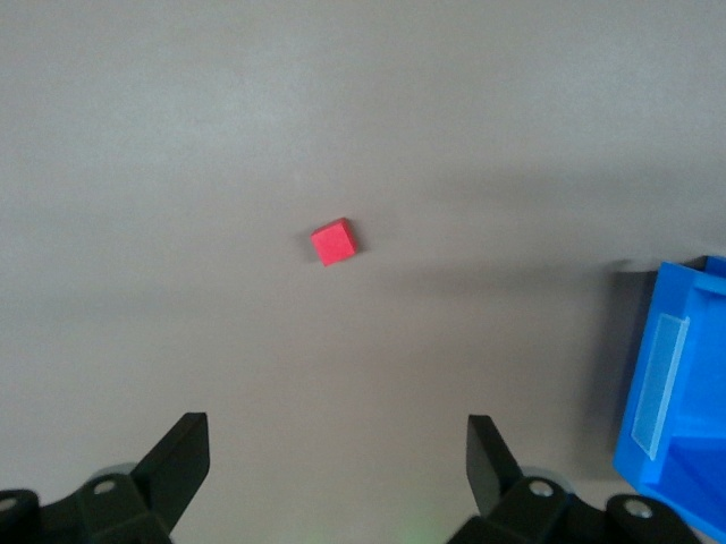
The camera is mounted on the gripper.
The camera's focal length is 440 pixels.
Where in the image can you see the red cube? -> 335,240
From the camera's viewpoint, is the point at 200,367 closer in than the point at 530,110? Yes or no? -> No
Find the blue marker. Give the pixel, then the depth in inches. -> I don't see any blue marker in this image.
